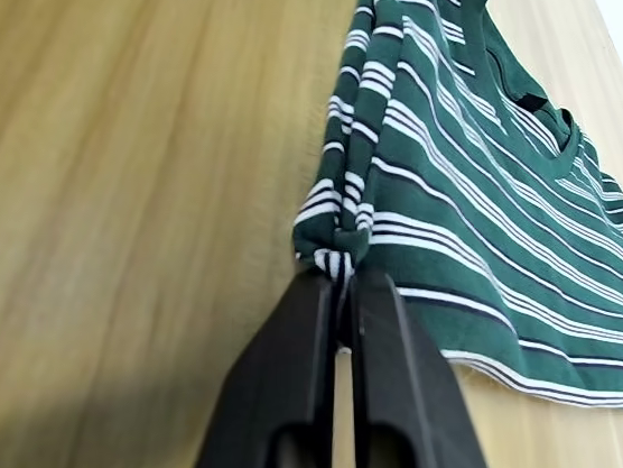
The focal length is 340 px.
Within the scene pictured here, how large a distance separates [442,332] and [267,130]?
98mm

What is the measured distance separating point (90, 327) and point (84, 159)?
4.6 centimetres

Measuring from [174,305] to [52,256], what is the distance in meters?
0.03

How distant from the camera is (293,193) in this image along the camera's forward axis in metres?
0.13

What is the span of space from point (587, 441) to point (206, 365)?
20.0 cm

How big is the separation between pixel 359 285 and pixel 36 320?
0.260 ft

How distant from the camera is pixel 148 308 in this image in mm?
90

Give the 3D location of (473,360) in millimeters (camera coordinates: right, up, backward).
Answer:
(62, -48, -130)

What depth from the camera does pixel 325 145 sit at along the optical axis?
0.12 metres

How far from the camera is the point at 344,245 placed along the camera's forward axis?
9.6 cm

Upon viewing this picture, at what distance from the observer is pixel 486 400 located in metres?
0.14

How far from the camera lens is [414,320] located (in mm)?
71

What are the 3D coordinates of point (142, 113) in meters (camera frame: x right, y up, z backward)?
(-0.052, 0.037, -0.106)

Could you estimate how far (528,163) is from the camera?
0.22 metres

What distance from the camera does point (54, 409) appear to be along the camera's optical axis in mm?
79

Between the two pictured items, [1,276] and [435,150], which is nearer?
[1,276]

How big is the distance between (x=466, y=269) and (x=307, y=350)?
89 mm

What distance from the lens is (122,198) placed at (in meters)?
0.10

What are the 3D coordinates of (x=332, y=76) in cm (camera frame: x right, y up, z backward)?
(0.9, 7.1, -15.7)

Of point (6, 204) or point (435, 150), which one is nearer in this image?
point (6, 204)
